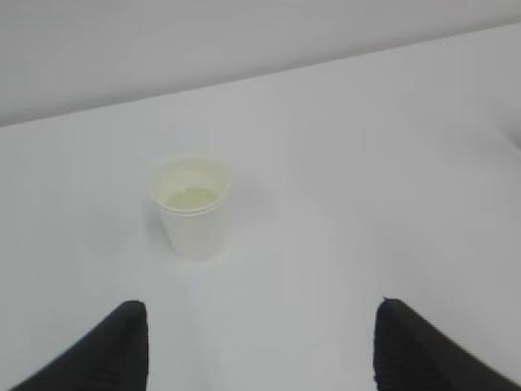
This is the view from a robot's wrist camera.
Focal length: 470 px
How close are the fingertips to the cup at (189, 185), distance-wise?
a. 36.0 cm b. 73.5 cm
a. 36.0 cm
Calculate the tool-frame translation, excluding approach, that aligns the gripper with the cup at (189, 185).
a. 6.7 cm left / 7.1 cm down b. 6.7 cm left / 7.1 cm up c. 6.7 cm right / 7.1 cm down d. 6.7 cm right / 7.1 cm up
a. 6.7 cm left / 7.1 cm down
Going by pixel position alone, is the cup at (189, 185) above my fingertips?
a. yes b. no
a. yes
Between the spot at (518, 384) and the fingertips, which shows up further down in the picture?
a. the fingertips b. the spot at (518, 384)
b. the spot at (518, 384)
